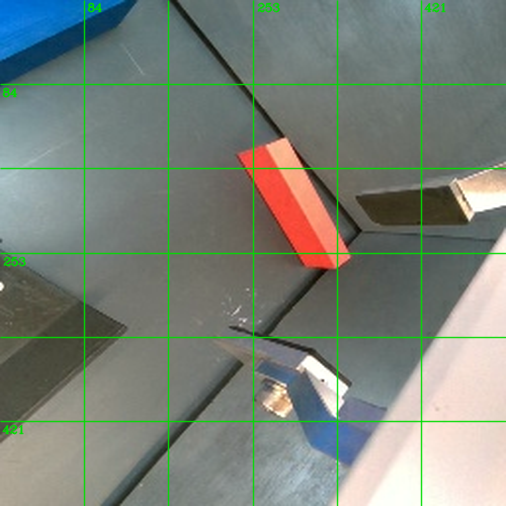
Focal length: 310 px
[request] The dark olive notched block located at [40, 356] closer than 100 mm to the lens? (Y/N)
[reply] N.
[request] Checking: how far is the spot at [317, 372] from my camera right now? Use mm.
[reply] 115
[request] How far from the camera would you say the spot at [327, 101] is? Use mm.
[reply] 343
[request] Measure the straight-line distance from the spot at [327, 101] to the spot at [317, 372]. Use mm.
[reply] 312
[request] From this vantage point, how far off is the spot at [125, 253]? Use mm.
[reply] 286
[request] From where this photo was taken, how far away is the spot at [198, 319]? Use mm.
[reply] 322
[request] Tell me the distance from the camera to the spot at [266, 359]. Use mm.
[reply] 122
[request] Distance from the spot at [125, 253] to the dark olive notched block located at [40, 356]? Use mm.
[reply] 99
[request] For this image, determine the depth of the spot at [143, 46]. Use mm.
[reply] 292
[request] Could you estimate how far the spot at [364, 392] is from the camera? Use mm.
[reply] 325
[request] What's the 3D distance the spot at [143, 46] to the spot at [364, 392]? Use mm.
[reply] 385
